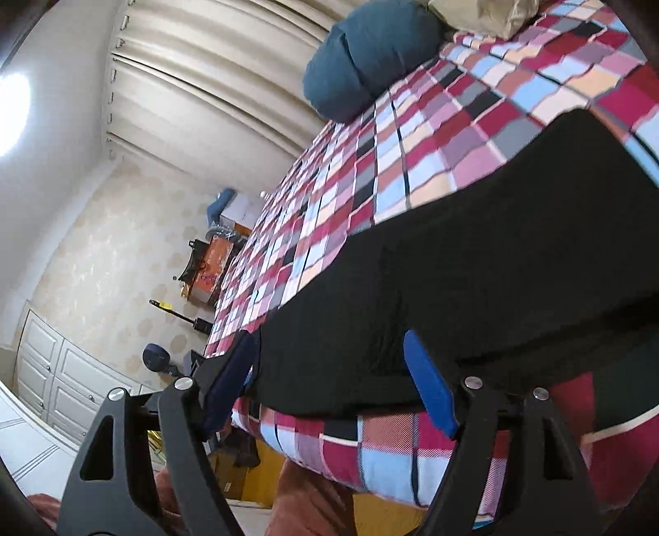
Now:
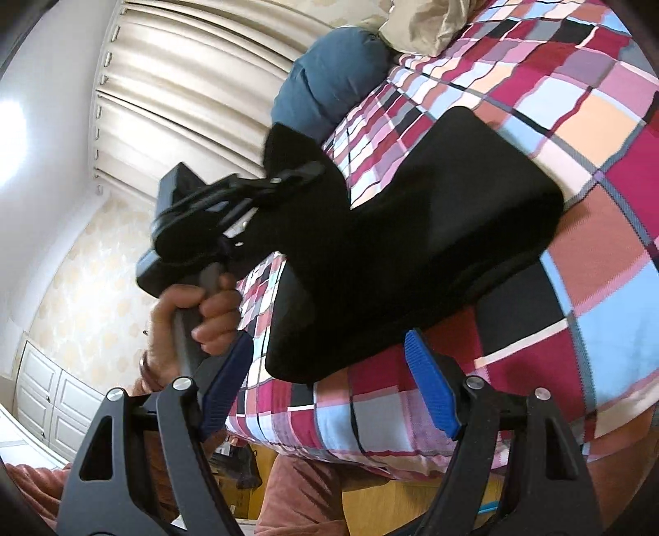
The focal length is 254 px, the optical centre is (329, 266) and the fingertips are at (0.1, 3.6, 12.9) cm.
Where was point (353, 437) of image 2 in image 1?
[409, 492]
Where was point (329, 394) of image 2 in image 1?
[381, 438]
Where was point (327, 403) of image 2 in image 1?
[375, 446]
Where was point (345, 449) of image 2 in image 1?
[392, 496]
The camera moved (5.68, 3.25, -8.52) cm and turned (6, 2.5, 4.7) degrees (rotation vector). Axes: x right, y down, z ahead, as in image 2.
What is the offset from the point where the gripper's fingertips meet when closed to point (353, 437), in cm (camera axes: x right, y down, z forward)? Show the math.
Match in image 1: (409, 492)
Lens distortion: too large to triangulate
Depth ≈ 21.1 cm
Right of the camera ≈ 2.4 cm
Down from the camera ≈ 17.0 cm
From the fingertips = (right, down, depth) − fingertips = (2.4, 17.0, 21.1) − (0.1, 3.6, 12.9) = (2.3, 13.4, 8.2) cm
Would closing now pinch that exact spot? no
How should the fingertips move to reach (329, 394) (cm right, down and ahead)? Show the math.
Match in image 1: (381, 438)
Lens distortion: too large to triangulate
Depth ≈ 26.8 cm
Right of the camera ≈ 0.0 cm
Down from the camera ≈ 14.8 cm
From the fingertips = (right, down, depth) − fingertips = (0.0, 14.8, 26.8) − (0.1, 3.6, 12.9) = (-0.1, 11.2, 13.9) cm
Would closing now pinch that exact spot? no
